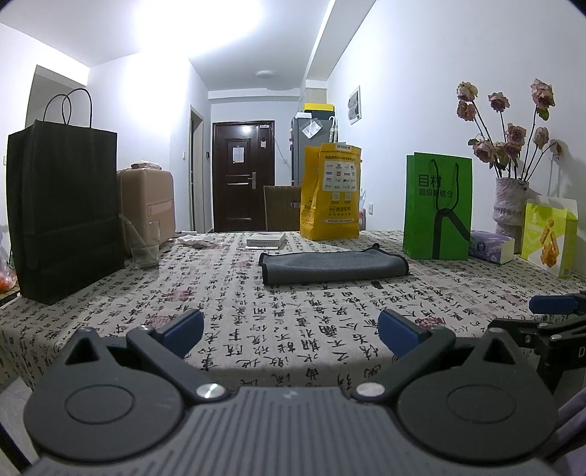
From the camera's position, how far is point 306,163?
2.849 ft

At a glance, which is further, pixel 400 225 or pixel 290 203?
pixel 400 225

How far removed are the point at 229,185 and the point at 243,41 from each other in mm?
2706

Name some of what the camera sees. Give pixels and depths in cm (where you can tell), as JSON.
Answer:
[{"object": "green bag", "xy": [437, 206], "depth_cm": 60.8}, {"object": "yellow bag", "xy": [331, 193], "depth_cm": 82.4}, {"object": "glass", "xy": [145, 249]}, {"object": "black paper bag", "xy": [66, 208], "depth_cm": 37.2}, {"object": "white box", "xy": [265, 240], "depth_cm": 76.8}, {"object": "calligraphy-print tablecloth", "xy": [238, 311], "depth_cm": 37.8}]

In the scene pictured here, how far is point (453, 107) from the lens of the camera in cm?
102.6

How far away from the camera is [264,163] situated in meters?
4.896

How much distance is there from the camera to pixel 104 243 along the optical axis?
0.490 meters

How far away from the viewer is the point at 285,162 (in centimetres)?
487.0

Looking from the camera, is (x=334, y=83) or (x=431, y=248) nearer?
(x=431, y=248)

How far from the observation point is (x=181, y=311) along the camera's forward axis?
37.3 centimetres

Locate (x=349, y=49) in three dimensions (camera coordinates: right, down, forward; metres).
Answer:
(0.637, -2.151, 2.409)

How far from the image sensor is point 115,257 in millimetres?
527

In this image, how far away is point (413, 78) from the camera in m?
1.320

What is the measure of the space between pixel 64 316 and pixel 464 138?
4.792ft

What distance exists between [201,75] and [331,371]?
458.6 centimetres

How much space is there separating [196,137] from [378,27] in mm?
3322

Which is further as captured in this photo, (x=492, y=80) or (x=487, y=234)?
(x=492, y=80)

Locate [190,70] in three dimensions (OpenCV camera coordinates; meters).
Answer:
(-1.428, -2.465, 3.098)
